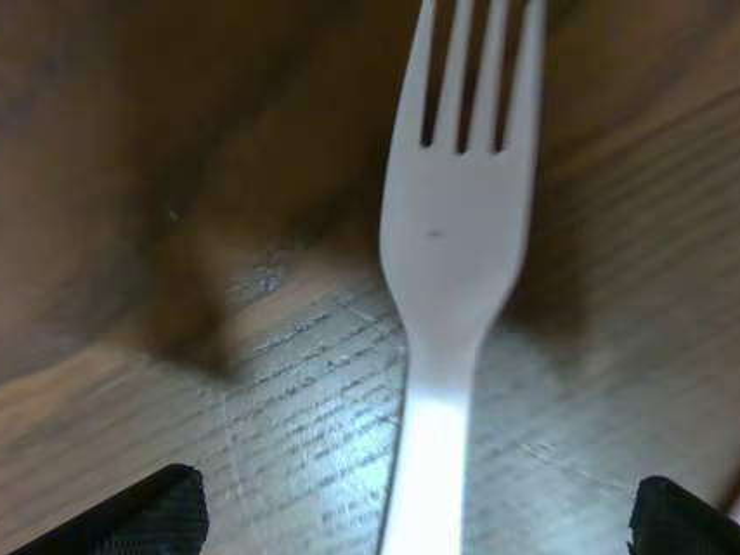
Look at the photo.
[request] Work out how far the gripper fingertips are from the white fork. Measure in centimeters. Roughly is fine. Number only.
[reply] 5
